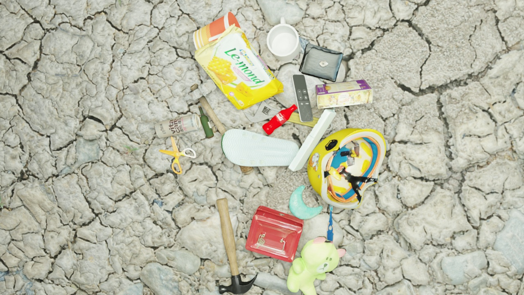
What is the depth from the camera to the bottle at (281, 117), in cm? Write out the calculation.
Opposite edges: (264, 131), (296, 105)
Real size parallel to the image plane ≈ 12.2 cm
Size in the image = √((296 − 264)² + (131 − 105)²) = 41 px
Focal length ≈ 380 px
Distance = focal length × real size ÷ size in the image = 380 × 12.2 ÷ 41 = 113.1 cm
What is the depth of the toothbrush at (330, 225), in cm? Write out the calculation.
Opposite edges: (331, 205), (329, 241)
Real size parallel to the image plane ≈ 11.0 cm
Size in the image = √((331 − 329)² + (241 − 205)²) = 36 px
Distance = focal length × real size ÷ size in the image = 380 × 11.0 ÷ 36 = 116.1 cm
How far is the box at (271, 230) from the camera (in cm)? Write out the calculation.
Opposite edges: (250, 225), (299, 239)
Real size parallel to the image plane ≈ 15.7 cm
Size in the image = √((299 − 250)² + (239 − 225)²) = 51 px
Distance = focal length × real size ÷ size in the image = 380 × 15.7 ÷ 51 = 117.0 cm
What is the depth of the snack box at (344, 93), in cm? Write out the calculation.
Opposite edges: (316, 97), (372, 90)
Real size parallel to the image plane ≈ 15.9 cm
Size in the image = √((372 − 316)² + (97 − 90)²) = 56 px
Distance = focal length × real size ÷ size in the image = 380 × 15.9 ÷ 56 = 107.9 cm
